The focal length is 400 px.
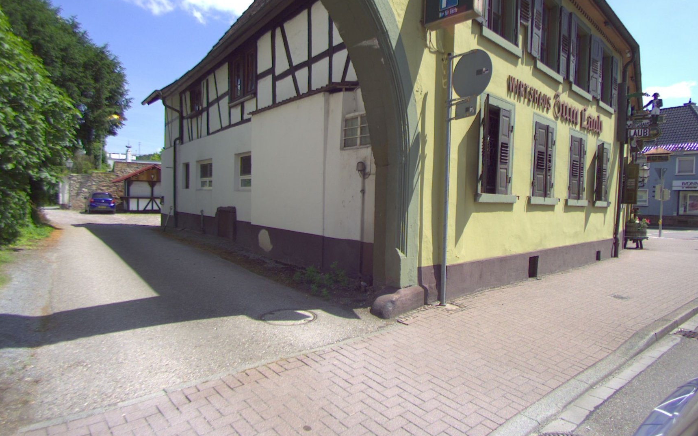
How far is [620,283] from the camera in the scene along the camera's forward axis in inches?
299

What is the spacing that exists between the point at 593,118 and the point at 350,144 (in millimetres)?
6783

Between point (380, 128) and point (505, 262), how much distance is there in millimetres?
3302

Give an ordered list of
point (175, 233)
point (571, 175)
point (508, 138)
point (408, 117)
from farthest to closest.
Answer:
1. point (175, 233)
2. point (571, 175)
3. point (508, 138)
4. point (408, 117)

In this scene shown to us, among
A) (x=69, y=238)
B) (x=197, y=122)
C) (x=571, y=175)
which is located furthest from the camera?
(x=197, y=122)

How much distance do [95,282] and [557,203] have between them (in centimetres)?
863

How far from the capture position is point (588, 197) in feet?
32.2

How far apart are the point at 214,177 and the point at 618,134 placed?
11805mm

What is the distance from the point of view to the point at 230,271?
711 cm

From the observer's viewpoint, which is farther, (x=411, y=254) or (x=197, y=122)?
(x=197, y=122)

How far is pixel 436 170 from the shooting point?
5671 mm

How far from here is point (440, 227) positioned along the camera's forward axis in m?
5.78

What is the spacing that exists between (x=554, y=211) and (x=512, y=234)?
6.53ft

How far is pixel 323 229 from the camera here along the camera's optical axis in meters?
7.13

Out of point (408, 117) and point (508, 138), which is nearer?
point (408, 117)

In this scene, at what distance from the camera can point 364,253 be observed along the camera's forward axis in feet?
20.9

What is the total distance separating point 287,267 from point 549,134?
5.66 m

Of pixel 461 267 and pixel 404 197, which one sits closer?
pixel 404 197

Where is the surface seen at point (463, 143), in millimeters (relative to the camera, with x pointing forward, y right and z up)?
(5818, 1651, 1034)

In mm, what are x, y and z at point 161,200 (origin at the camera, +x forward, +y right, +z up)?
(17490, -8216, 749)

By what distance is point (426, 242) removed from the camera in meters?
5.52

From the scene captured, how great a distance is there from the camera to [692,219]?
34945 millimetres

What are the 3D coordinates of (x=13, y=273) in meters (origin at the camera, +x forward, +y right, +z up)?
(6.17, -5.19, -0.82)
